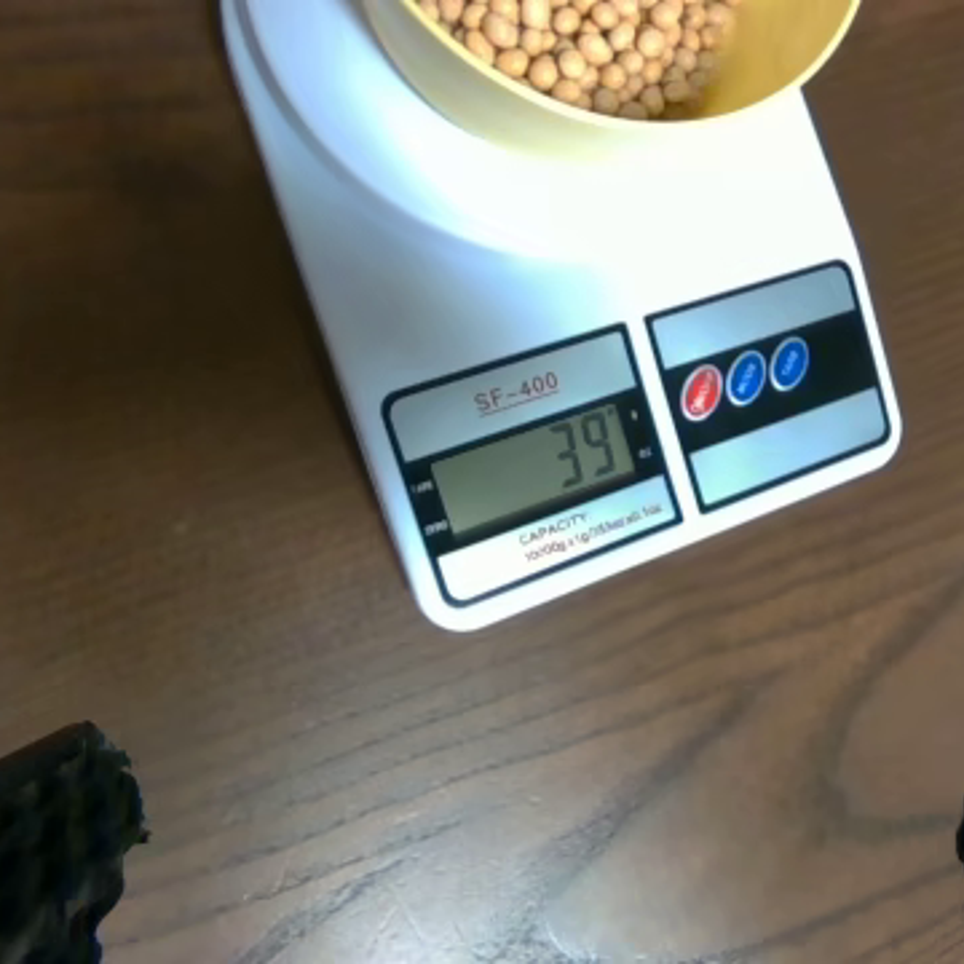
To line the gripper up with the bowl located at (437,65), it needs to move one inch left.
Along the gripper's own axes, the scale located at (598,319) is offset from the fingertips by zero inches right, zero inches up and six inches forward.
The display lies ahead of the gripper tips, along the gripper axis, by five inches.
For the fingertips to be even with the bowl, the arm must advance five inches.
